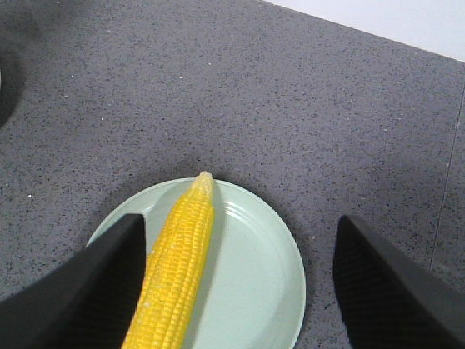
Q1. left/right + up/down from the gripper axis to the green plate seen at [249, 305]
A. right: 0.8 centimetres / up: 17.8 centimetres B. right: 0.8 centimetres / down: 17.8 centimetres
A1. B. right: 0.8 centimetres / down: 17.8 centimetres

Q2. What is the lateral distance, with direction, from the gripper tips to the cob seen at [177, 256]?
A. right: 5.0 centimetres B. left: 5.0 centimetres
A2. B. left: 5.0 centimetres

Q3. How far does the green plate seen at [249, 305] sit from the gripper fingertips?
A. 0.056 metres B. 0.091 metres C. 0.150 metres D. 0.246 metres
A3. D. 0.246 metres

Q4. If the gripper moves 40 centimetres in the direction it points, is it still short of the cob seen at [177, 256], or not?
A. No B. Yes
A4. A. No

